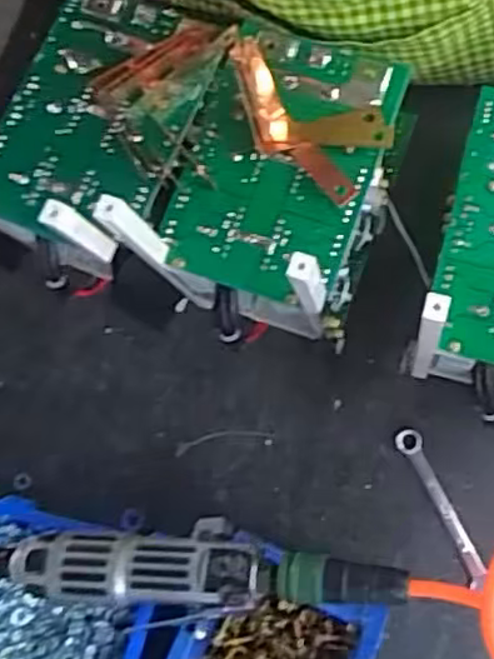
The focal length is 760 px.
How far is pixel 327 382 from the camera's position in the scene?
0.56m

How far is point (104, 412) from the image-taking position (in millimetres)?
593

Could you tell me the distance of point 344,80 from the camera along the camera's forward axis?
45.7cm

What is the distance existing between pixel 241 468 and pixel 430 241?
215 mm

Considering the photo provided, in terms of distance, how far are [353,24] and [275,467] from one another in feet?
1.02

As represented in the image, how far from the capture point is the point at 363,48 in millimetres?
485

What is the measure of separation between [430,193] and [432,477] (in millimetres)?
207

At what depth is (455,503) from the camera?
0.53 meters

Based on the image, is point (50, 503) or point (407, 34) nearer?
point (407, 34)

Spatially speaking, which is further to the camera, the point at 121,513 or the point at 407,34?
the point at 121,513

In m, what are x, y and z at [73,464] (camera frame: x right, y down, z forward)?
(-0.123, 0.096, 0.588)

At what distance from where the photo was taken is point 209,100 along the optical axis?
469 millimetres

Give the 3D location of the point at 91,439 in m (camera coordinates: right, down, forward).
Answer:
(-0.110, 0.079, 0.590)

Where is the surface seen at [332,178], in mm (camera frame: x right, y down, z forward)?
(51, -91, 442)

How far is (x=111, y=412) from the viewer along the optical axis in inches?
23.28

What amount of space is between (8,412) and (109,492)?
0.322ft

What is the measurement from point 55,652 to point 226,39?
0.41m

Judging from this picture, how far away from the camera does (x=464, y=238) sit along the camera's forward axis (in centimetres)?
42.6

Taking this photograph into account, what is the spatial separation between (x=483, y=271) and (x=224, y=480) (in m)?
0.25

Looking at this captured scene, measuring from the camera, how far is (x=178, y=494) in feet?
1.85
